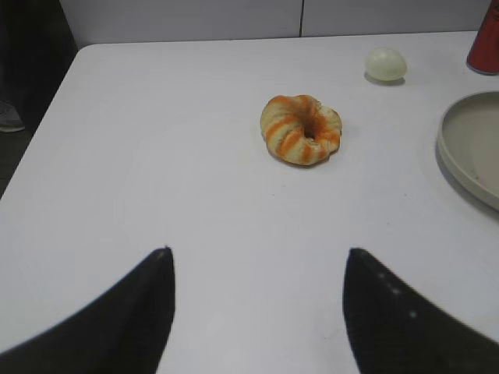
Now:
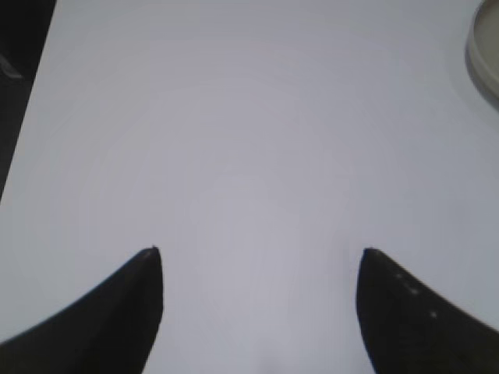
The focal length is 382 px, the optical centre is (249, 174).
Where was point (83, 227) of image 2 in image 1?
[69, 263]
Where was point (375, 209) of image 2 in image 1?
hidden
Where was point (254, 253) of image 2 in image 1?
[238, 302]
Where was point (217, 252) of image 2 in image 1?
[201, 298]
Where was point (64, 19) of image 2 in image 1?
[79, 70]
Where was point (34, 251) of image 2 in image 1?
[16, 282]
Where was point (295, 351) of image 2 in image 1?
out of view
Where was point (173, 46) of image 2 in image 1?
[179, 102]
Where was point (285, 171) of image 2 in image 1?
[274, 225]
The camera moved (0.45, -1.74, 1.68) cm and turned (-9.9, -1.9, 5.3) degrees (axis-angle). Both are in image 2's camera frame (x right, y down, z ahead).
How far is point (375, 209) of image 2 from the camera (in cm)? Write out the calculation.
Same point in image 1: hidden, so can't triangulate
Estimated depth ≈ 35.6 cm
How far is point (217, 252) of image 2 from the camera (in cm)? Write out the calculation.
Same point in image 1: (201, 298)
Lens distortion: small
Corrected for the turn = (201, 298) rotated by (9.9, 1.9, -5.3) degrees = (224, 231)
Parallax in y = 231 - 252 = -21 px
Pixels from centre = 231 - 174 = 57 px
Depth = (focal length * move down - pixels from centre * move ahead) / parallax = (382 * (-1.74) - 57 * 1.68) / (-21) = (-664.68 - 95.76) / (-21) = -760.44 / (-21) = 36.2 cm
